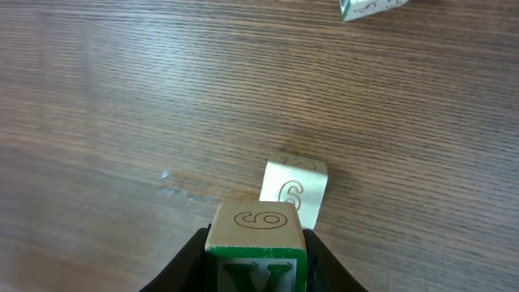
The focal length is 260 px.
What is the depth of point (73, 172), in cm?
19.5
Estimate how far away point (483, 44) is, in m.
0.128
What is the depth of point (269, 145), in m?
0.159
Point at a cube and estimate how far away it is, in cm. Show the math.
Position in the image: (256, 259)
Opposite edges: (205, 246), (305, 246)
Size in the image = 305 − 205 = 100 px
Real size ≈ 2.9 cm
Distance from the camera = focal length × real size / size in the image = 260 × 2.9 / 100 = 7.5 cm
